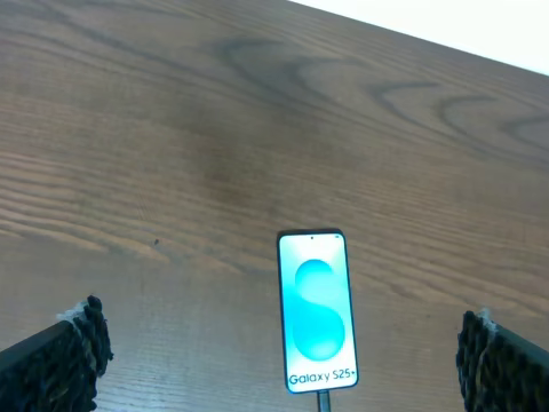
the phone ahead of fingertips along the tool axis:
21.7 centimeters
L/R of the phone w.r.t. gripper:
right
